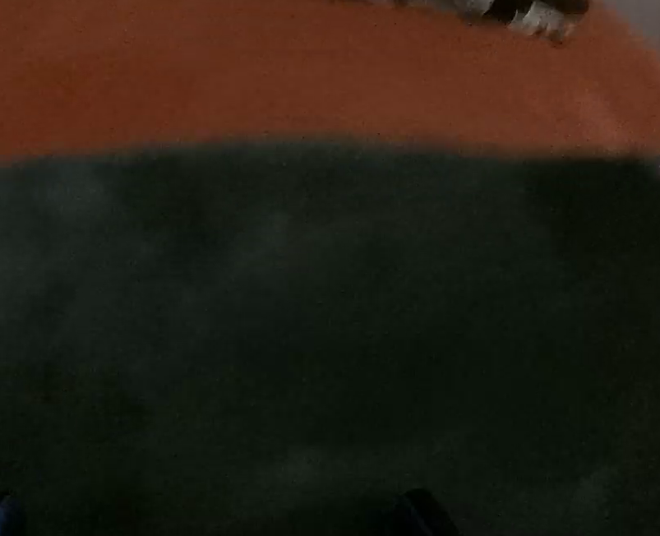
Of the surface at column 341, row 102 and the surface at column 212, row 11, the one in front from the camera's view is the surface at column 341, row 102.
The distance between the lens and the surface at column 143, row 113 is 9 in.
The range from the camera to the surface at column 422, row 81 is 11 in.
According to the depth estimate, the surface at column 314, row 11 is 13 in from the camera.
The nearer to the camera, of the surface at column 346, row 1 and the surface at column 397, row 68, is the surface at column 397, row 68.
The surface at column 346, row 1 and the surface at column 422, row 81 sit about 4 in from each other.
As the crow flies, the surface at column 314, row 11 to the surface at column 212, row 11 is 3 in.
